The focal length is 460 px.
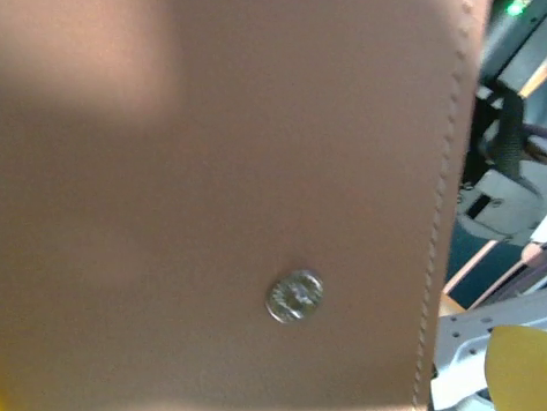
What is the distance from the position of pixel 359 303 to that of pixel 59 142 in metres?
0.049

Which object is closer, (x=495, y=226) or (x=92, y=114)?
(x=92, y=114)

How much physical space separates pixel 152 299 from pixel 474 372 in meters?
0.388

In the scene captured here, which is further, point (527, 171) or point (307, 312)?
point (527, 171)

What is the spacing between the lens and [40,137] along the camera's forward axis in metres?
0.055

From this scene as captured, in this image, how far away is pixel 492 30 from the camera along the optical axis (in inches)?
8.70

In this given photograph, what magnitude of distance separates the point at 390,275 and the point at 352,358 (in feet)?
0.053

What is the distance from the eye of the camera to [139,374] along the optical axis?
7.2 centimetres

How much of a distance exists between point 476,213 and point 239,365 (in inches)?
8.93

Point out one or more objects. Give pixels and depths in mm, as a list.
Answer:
- metal snap stud (294, 296): 70 mm

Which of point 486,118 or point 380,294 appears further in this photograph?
point 486,118

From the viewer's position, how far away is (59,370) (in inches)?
2.72

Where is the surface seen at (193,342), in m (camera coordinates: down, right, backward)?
(0.021, -0.012, -0.071)

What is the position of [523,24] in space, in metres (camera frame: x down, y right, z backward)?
(-0.088, 0.122, -0.220)

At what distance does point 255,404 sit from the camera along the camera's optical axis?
78 millimetres

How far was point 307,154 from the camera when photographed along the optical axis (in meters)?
0.062

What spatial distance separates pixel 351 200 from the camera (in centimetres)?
6.5

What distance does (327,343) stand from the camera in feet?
0.246
